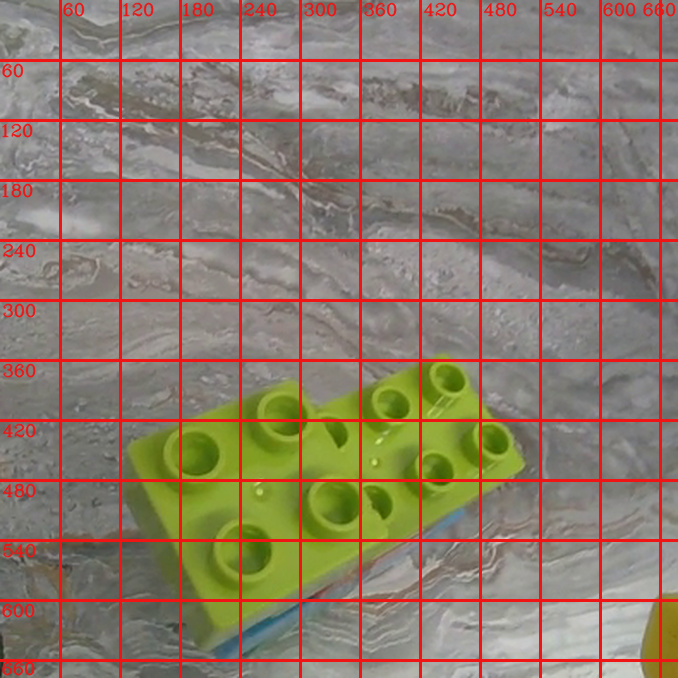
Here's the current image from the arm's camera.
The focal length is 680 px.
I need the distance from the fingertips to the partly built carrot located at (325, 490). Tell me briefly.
Distance is 1 in.
